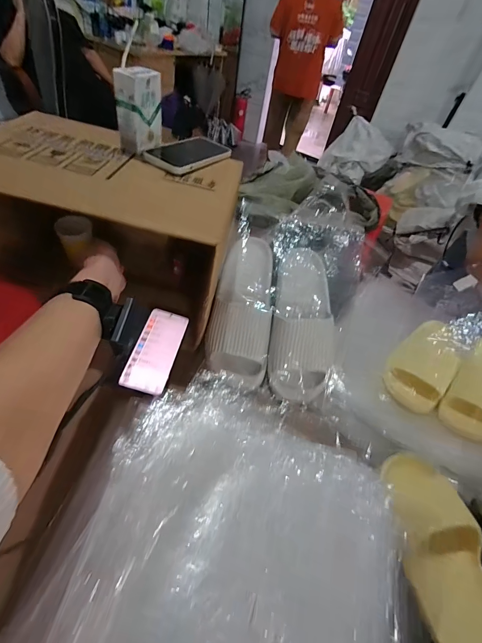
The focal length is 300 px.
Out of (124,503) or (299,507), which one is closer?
(124,503)

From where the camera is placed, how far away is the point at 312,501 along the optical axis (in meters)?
0.39

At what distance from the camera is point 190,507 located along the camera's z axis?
35.7 cm

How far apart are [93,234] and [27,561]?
55.4cm

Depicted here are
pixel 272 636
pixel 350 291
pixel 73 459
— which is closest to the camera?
pixel 272 636

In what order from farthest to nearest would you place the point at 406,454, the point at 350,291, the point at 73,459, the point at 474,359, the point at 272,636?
the point at 350,291 > the point at 474,359 > the point at 406,454 > the point at 73,459 > the point at 272,636

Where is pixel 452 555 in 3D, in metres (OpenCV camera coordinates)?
(0.253, 0.280, 0.363)

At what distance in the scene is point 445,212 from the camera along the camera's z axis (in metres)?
2.08

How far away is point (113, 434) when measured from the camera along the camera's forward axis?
433mm

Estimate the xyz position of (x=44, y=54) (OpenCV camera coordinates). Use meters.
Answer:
(-0.940, -1.278, 1.453)

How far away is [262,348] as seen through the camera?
0.54 metres

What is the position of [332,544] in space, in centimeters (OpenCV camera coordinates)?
(11.0, 26.6, 36.2)

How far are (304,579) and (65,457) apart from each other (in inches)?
13.25

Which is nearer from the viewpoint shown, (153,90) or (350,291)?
(153,90)

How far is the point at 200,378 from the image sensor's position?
493 mm

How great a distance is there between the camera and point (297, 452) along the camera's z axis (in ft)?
1.37

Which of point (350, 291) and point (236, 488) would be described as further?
point (350, 291)

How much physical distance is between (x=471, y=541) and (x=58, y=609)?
451 mm

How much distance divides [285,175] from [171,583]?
1223mm

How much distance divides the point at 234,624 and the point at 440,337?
0.52 metres

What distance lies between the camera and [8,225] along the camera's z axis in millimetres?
516

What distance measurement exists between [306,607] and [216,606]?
0.319 feet

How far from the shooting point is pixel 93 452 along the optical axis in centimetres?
41.8
